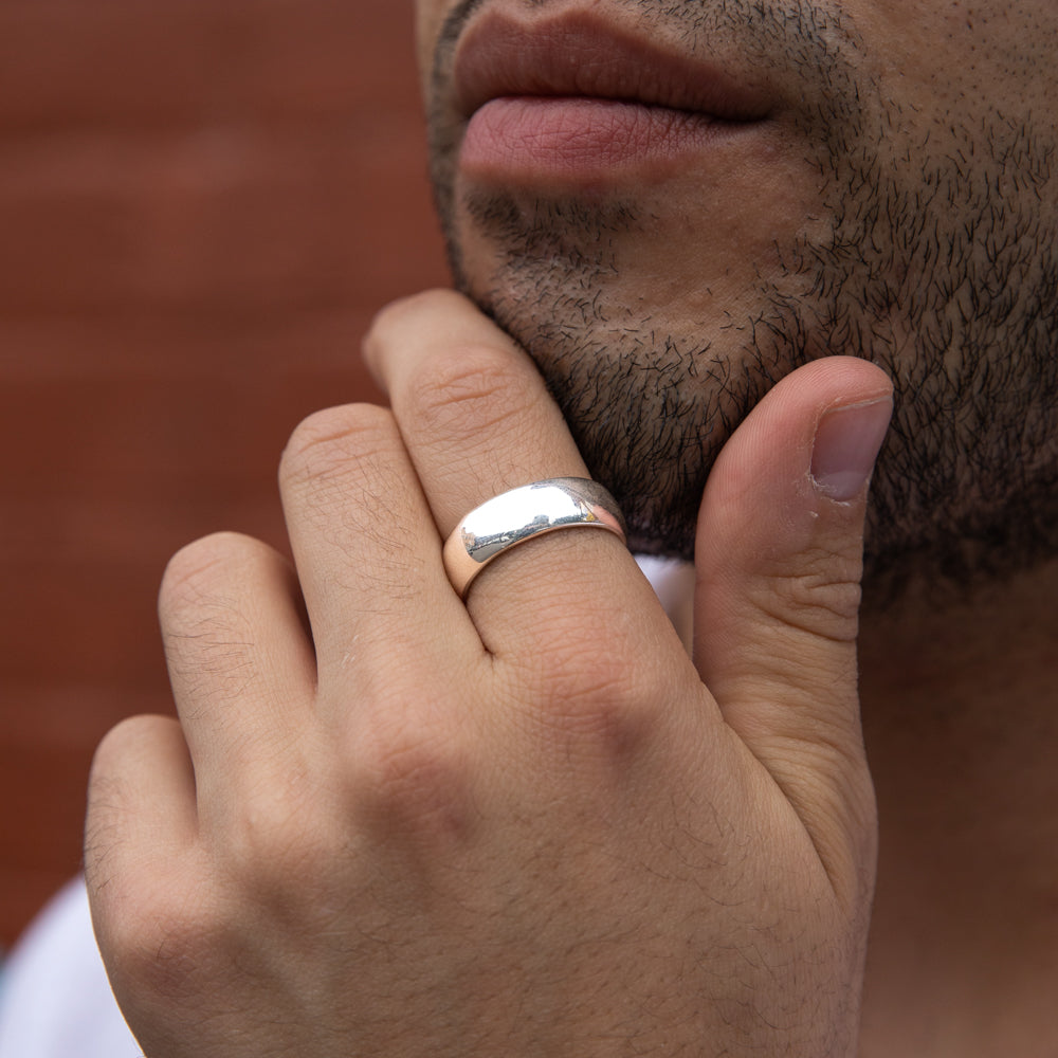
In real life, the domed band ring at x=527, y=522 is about 0.021 m long.
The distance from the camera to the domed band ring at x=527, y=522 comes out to 0.176 m.
